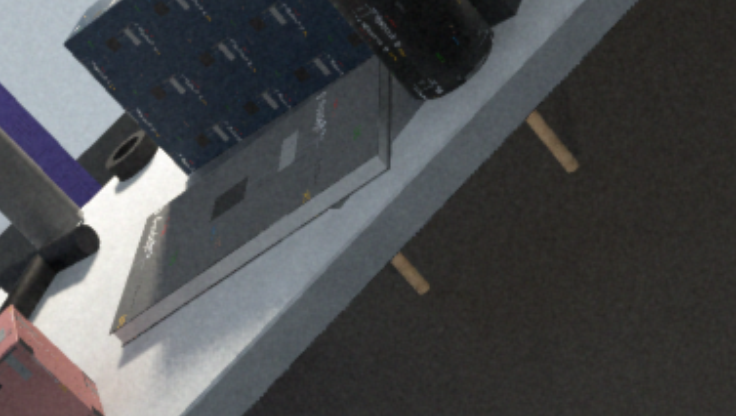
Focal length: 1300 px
I want to know how far the can at (12, 182) is from the camera. Report lengths in millimeters. Roughly is fine. About 1133mm.
At what distance from the camera does pixel (483, 233) appear (millimeters)? Roughly is fine. About 2645mm.
quick q: pixel (588, 135) farther from cam than pixel (258, 28)? Reply YES or NO. YES.
Pixel (153, 161) — depth (millimeters)? Roughly is fine. About 1176mm.
distance camera pixel (223, 233)
Report lengths in millimeters. Roughly is fine. About 878mm.
Let me know the depth of pixel (442, 90). Report lengths in millimeters. Roughly is fine. About 831mm.
